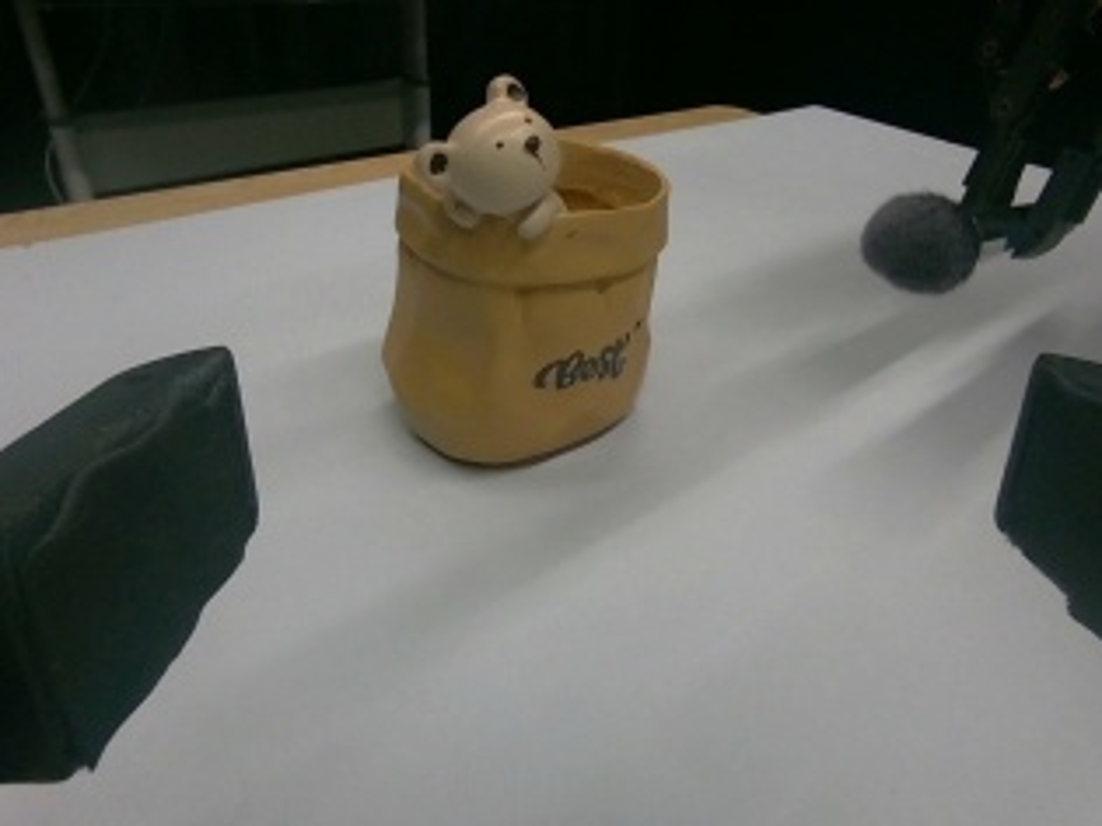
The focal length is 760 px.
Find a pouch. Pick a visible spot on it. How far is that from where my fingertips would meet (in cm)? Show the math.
Where the fingertips would meet: at (607, 373), depth ~ 10.8 cm
Pouch: at (523, 309), depth ~ 20.1 cm
Forward = object depth - fingertip depth = 20.1 - 10.8 = 9.3 cm
Right of the fingertips ~ -1.8 cm
Down from the fingertips ~ -2.1 cm
Total distance = sqrt(forward**2 + right**2 + down**2) = sqrt(9.3**2 + (-1.8)**2 + (-2.1)**2) = 9.7 cm
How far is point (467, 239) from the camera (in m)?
0.191
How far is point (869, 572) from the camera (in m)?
0.205
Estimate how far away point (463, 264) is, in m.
0.195
